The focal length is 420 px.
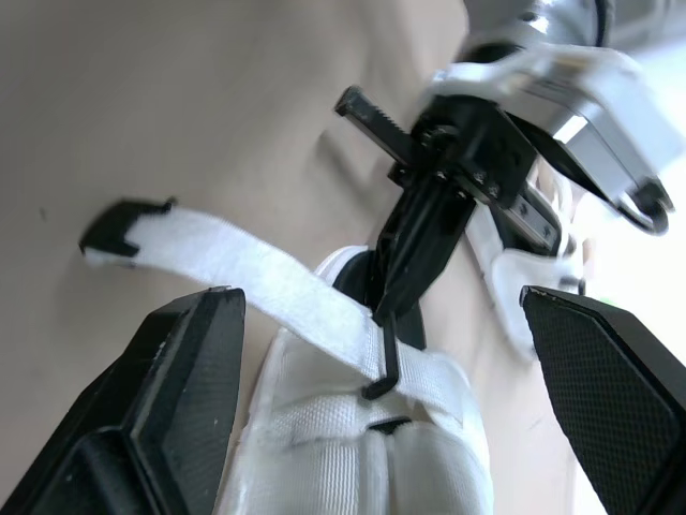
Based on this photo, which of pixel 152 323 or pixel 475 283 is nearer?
pixel 152 323

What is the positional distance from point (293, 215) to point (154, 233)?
0.08 m

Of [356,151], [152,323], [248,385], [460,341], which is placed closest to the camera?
[152,323]

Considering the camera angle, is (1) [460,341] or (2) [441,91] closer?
(2) [441,91]

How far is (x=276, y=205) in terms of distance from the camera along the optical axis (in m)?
0.19

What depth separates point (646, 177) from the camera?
12.1 centimetres

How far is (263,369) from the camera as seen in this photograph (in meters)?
0.16

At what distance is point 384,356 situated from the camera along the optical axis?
0.14 metres

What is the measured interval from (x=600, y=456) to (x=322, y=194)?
0.17 metres

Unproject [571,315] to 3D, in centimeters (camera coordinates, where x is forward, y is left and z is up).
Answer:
(8.3, -4.6, -1.1)

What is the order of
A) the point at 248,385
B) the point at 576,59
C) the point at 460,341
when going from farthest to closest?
the point at 460,341 > the point at 248,385 > the point at 576,59

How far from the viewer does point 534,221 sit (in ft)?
0.71

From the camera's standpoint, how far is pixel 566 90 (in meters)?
0.12

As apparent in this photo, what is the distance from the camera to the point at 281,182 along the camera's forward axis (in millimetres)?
193

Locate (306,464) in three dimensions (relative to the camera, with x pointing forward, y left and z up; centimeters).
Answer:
(12.4, 1.2, -6.1)

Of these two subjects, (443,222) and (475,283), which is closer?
(443,222)

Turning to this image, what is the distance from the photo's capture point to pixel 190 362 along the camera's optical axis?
67 mm

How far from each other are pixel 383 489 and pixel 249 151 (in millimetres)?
137

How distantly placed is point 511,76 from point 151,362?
145 mm

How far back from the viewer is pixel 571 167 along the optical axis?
0.14 metres

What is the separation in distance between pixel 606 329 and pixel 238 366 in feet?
0.24

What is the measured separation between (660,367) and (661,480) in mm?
16

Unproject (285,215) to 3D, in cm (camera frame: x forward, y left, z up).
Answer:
(19.4, 2.7, 2.0)
